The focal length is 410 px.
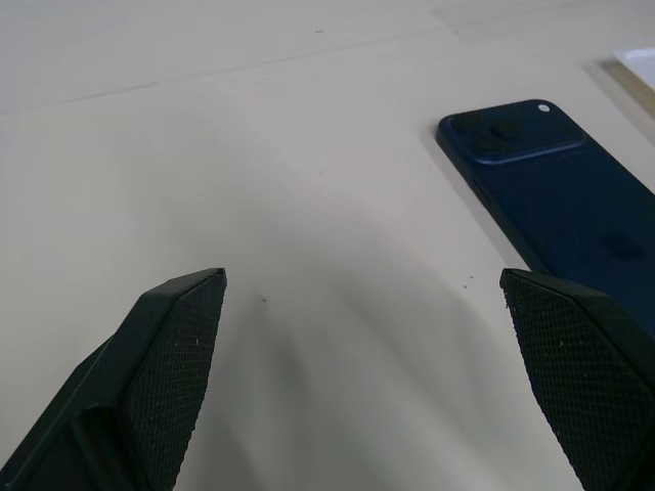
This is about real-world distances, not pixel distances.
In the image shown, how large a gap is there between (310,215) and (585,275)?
10.9 centimetres

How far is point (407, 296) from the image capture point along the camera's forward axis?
0.485 ft

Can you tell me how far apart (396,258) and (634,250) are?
0.096 m

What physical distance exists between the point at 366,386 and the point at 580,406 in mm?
68

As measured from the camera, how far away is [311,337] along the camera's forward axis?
13.7 cm

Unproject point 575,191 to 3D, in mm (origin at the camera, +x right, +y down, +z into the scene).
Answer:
(110, -25, 177)

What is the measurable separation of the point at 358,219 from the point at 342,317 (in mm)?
47

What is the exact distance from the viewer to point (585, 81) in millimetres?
235

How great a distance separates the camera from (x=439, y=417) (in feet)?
0.400

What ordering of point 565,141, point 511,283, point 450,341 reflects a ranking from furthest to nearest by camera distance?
point 565,141, point 450,341, point 511,283

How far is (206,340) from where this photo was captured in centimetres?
8.7

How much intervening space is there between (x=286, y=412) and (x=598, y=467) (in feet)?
0.268

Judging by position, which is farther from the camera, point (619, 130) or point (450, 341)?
point (619, 130)

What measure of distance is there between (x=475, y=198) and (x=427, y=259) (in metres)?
0.044

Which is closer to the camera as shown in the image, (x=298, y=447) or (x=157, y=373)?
(x=157, y=373)

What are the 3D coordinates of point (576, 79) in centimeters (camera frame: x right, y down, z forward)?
(14.7, -10.0, 23.6)

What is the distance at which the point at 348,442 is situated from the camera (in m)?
0.118

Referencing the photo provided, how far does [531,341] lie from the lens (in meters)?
0.087

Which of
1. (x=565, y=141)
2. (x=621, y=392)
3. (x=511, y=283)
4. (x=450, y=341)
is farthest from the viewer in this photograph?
(x=565, y=141)

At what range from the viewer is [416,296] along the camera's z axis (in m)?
0.148

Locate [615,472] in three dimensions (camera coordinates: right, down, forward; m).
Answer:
(0.045, 0.035, 0.062)

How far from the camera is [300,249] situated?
0.158m

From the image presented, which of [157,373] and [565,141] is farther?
[565,141]
